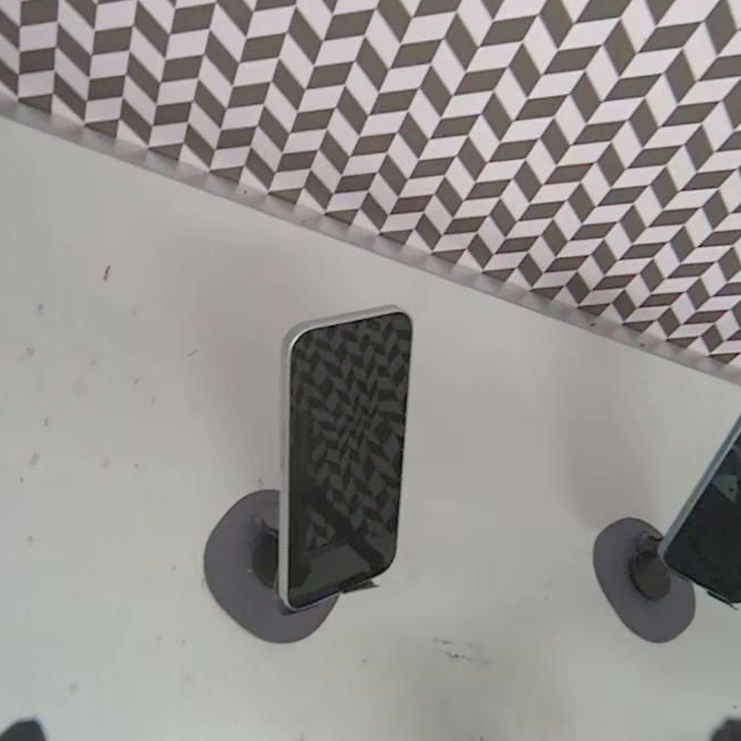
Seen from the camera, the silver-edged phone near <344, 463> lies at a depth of 0.376 m.
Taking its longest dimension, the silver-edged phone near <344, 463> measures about 0.148 m.
